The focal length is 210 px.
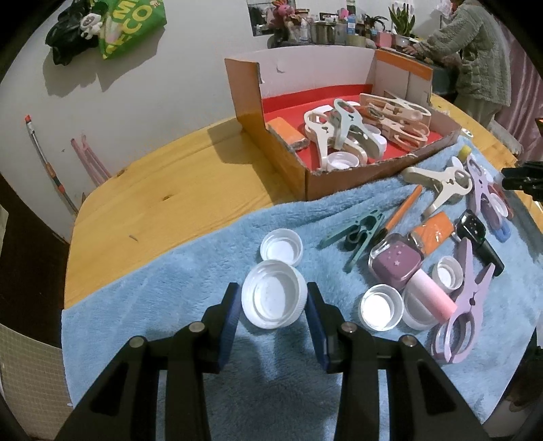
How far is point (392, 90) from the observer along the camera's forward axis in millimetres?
260

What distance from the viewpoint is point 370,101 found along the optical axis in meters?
0.248

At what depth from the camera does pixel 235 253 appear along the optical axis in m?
0.156

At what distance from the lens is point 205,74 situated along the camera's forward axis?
0.816 meters

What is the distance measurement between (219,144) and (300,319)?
247 mm

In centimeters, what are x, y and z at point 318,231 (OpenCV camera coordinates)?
(3.7, -0.3, 16.3)

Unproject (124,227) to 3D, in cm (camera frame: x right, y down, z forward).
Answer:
(-18.3, -1.0, 21.1)

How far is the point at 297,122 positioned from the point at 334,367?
0.288 meters

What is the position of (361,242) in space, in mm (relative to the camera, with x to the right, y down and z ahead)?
(70, 6, 152)

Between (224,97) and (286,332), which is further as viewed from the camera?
(224,97)

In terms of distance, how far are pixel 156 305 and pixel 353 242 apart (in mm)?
164

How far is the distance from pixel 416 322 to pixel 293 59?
0.350m

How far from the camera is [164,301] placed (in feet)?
0.478

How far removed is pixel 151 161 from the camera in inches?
10.97

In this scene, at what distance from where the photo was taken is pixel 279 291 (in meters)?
0.116

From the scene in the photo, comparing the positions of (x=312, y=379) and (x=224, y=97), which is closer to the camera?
(x=312, y=379)

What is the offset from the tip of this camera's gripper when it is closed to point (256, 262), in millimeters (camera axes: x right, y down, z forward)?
(-11, -15, 25)

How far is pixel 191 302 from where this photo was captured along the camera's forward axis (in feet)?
0.459

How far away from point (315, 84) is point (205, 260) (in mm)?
315

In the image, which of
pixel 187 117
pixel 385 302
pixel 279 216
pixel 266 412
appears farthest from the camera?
pixel 187 117

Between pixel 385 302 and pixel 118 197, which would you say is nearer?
pixel 385 302

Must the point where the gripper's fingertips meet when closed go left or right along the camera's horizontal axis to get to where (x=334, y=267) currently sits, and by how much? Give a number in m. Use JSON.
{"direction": "right", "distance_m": 0.047}

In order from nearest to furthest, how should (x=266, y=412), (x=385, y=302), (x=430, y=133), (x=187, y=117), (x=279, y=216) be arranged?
(x=266, y=412) → (x=385, y=302) → (x=279, y=216) → (x=430, y=133) → (x=187, y=117)

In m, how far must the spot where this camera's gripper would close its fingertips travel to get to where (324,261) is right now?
0.048

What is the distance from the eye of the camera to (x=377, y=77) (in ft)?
0.896

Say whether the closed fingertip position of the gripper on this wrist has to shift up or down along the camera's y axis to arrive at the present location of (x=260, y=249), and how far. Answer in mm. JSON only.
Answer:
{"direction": "up", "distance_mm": 24}

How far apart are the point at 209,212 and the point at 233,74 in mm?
170
